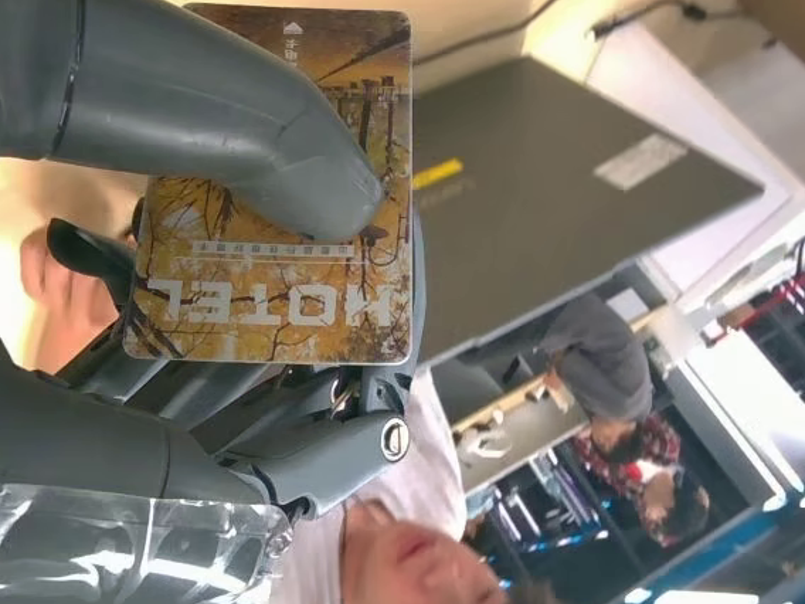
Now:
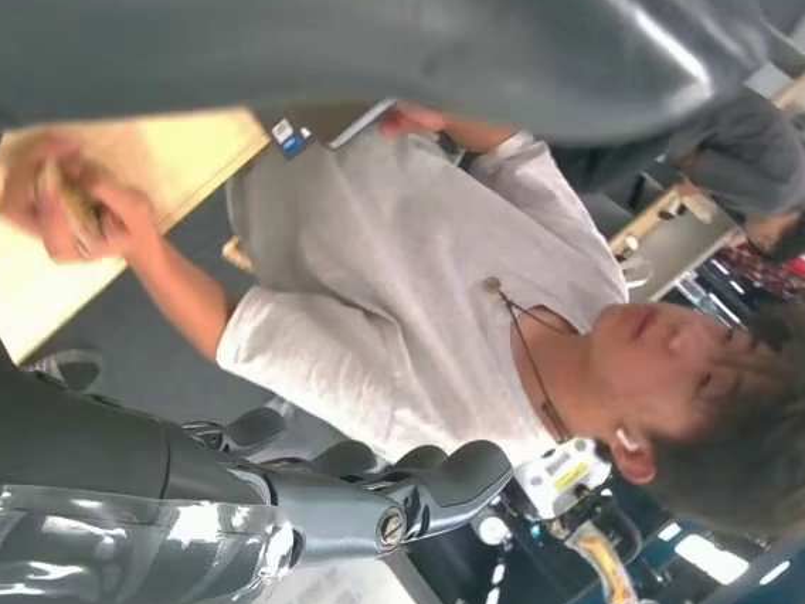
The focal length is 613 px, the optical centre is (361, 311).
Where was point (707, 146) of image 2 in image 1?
[575, 348]
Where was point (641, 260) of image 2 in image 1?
[503, 433]
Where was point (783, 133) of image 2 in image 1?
[634, 354]
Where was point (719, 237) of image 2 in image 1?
[572, 427]
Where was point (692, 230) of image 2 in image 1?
[551, 415]
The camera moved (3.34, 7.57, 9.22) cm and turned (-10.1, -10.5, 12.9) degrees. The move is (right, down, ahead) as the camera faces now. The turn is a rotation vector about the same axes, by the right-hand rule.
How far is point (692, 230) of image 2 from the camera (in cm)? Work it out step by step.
Same point in image 1: (551, 415)
Lens distortion: small
With the camera's turn undone = (551, 415) rotated by (10.1, 10.5, -12.9) degrees = (688, 249)
Disparity in y = 249 - 230 = 19 px
Pixels from centre = 249 - 311 = -62 px
Depth = (focal length × move down - pixels from centre × move ahead) / disparity = (613 × 7.57 - (-62) × 9.22) / 19 = (4640.41 - (-571.64)) / 19 = 5212.05 / 19 = 274.3 cm
